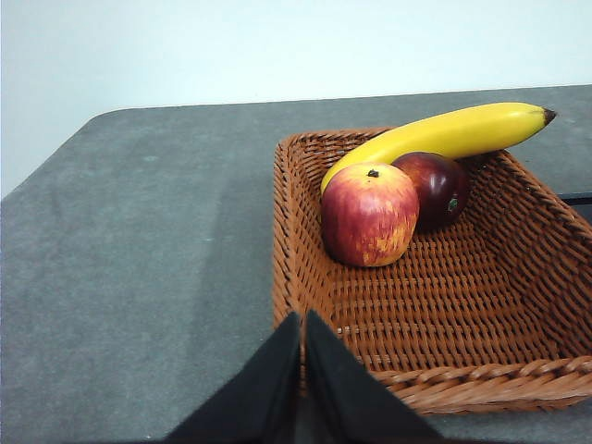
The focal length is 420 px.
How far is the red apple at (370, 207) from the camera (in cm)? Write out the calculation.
Actual span ≈ 7.4 cm
Edges: (370, 163), (370, 265)
Span in the image = 265 - 163 = 102 px
Distance = focal length · actual span / span in the image = 420 · 7.4 / 102 = 30.5 cm
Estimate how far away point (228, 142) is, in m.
0.557
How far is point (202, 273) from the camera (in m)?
0.328
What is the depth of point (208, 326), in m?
0.281
